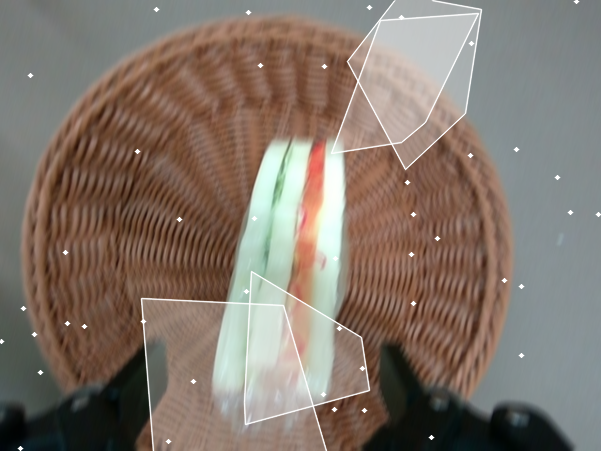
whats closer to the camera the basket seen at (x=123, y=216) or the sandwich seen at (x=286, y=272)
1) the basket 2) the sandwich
2)

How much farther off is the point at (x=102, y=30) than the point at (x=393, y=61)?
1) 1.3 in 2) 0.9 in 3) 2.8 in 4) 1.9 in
4)

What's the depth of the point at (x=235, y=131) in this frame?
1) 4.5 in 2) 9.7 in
2)

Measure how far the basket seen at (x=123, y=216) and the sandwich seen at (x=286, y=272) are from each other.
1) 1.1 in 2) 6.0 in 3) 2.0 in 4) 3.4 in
2)

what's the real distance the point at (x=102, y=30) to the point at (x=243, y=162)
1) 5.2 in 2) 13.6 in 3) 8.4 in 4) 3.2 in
1)

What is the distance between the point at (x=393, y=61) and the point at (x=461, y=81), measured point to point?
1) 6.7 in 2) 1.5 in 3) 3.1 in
3)

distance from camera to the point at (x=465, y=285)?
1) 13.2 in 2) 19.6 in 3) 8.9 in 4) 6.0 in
3)

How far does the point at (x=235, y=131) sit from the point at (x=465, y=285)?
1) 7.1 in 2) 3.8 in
1)

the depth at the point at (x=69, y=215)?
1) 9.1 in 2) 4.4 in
1)

